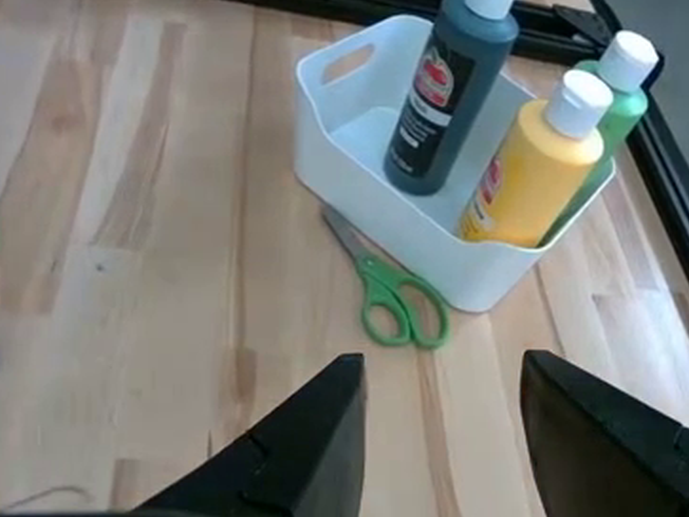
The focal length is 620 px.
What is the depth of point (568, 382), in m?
0.094
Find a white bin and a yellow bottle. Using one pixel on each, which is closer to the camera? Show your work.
White bin: pixel (348, 107), depth: about 46.7 cm
Yellow bottle: pixel (549, 151), depth: about 30.8 cm
Depths: 30.8 < 46.7
Answer: yellow bottle
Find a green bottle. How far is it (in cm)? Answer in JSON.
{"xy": [625, 65], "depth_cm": 34.2}
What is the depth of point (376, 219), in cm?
40.8
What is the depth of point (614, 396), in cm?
8.8
